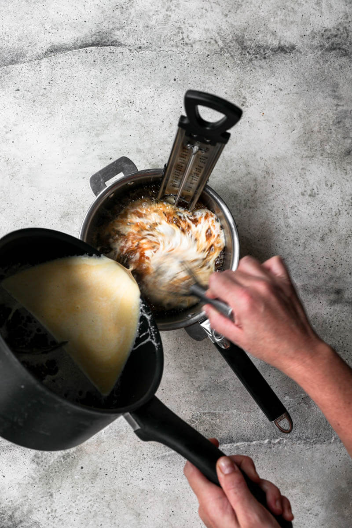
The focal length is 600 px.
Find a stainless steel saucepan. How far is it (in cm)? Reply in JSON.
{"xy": [193, 312], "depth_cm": 65.9}
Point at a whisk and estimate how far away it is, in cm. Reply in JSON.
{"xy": [198, 291], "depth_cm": 55.6}
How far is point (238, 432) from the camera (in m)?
0.730
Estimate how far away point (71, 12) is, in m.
0.761
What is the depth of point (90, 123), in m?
0.748
